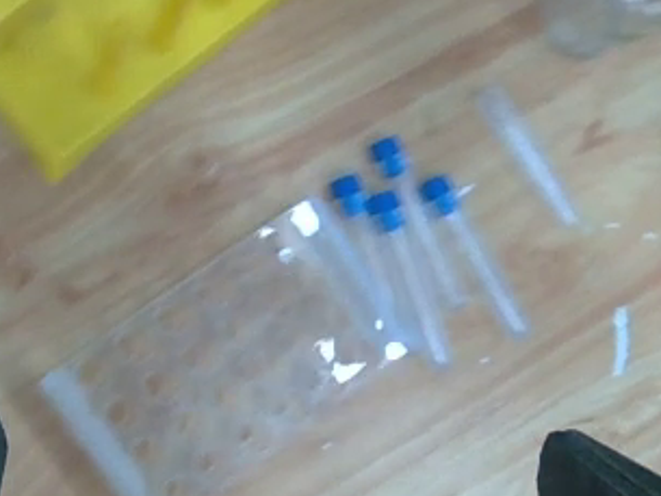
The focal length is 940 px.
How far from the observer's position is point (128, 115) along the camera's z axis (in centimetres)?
38.9

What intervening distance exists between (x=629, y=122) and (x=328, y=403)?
208mm

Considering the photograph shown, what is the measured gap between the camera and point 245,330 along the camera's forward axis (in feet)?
1.294

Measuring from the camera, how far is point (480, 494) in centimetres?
42.5

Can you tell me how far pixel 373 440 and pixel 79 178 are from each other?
17.0 cm

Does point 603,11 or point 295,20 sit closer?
point 295,20

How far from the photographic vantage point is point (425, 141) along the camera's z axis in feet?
1.435

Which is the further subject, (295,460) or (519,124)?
(519,124)

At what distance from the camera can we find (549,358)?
0.444m

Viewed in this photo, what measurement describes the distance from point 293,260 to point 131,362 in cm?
8.3

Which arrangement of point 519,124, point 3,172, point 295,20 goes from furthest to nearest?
point 519,124 → point 295,20 → point 3,172

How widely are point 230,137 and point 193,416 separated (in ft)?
0.397

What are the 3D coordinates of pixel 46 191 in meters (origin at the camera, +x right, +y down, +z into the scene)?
(-0.117, -0.023, 0.379)

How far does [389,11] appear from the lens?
1.442 feet

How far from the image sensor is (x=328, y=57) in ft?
1.401

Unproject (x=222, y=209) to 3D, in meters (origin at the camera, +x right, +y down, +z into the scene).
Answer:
(-0.047, -0.016, 0.402)

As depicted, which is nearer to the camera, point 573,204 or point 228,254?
point 228,254

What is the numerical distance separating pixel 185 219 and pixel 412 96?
12.2 cm

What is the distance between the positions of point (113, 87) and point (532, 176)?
7.84 inches

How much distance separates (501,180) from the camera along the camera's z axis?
0.448m

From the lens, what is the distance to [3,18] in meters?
0.294

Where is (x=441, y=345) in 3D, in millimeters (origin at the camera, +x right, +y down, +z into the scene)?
(49, 44, 423)

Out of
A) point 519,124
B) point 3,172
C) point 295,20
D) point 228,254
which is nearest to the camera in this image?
point 3,172
